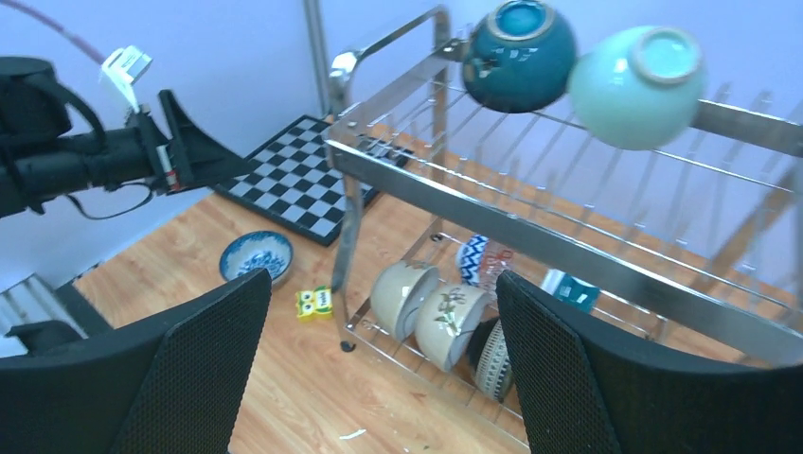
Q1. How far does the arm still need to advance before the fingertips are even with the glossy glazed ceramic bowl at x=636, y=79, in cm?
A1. About 23.6 centimetres.

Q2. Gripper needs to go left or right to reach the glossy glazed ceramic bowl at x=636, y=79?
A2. Right.

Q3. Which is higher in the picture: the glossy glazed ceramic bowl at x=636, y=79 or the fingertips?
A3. The glossy glazed ceramic bowl at x=636, y=79.

